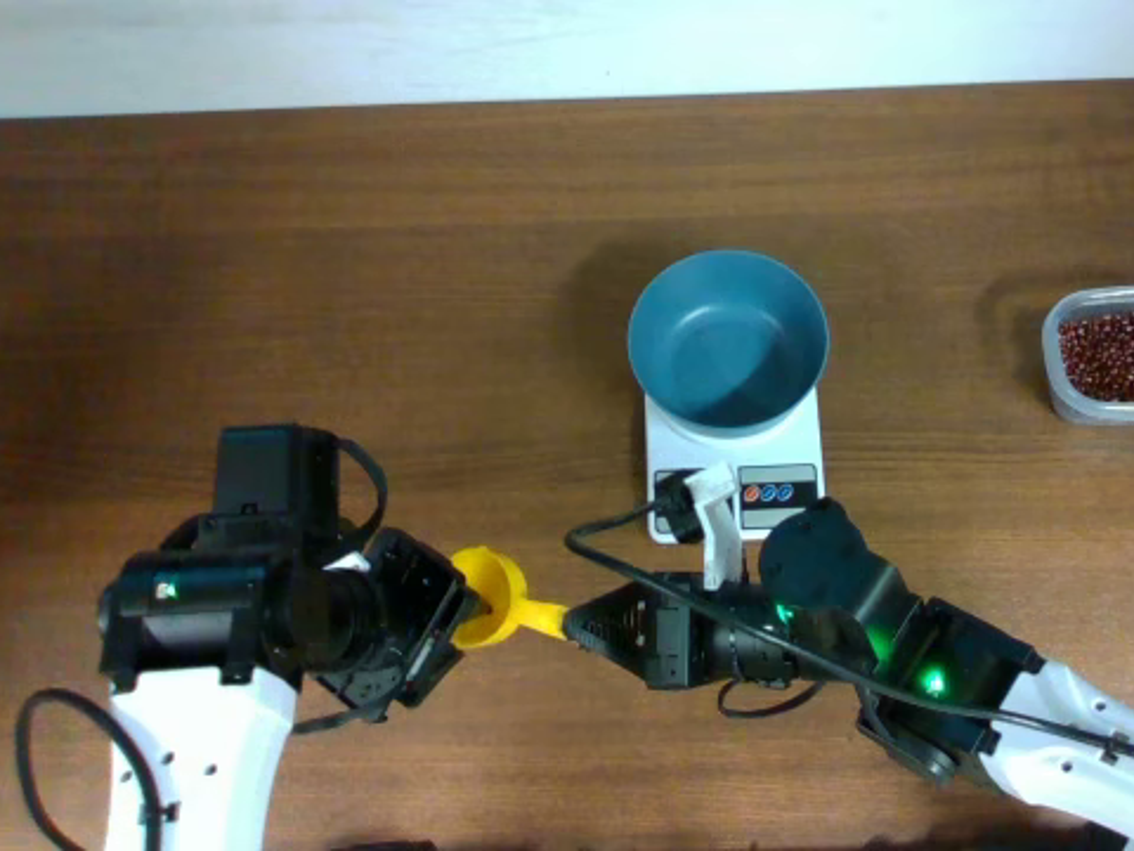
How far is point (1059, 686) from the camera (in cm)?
53.1
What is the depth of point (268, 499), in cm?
53.9
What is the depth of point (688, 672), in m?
0.602
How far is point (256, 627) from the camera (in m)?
0.461
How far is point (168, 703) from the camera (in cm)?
44.7
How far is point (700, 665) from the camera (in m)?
0.621
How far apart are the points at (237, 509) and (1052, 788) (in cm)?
42.2
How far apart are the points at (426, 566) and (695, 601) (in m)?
0.161
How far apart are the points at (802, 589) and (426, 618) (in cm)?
23.3
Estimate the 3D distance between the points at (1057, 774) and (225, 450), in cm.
43.7
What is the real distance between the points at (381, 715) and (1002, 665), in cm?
35.2
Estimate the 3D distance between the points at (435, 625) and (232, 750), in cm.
19.4
